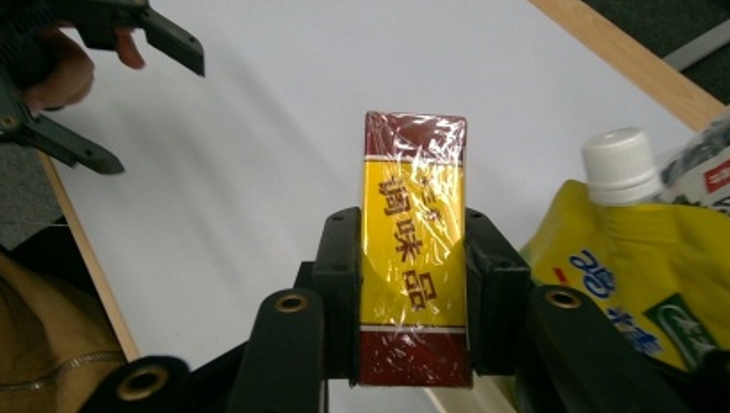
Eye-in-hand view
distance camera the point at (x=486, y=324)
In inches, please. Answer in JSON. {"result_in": 3.0}
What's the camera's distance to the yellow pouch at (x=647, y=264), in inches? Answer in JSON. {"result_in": 5.1}
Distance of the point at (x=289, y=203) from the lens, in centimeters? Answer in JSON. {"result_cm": 33.8}
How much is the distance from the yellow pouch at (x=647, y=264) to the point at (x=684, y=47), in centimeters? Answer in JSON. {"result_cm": 161.9}
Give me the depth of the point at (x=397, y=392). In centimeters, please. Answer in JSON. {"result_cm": 27.5}
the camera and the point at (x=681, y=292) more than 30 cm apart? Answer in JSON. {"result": false}
